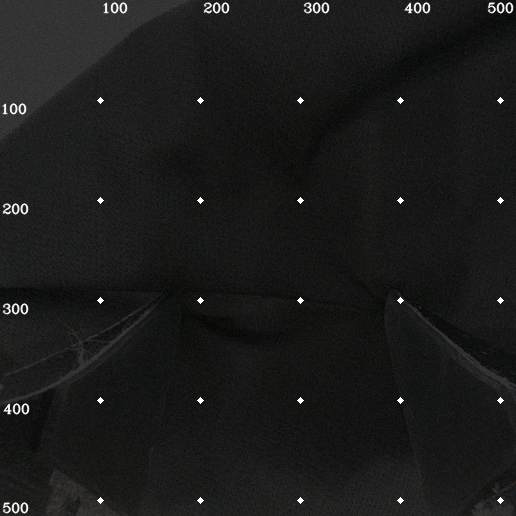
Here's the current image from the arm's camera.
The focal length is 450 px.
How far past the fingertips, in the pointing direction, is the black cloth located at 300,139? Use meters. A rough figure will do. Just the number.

0.03

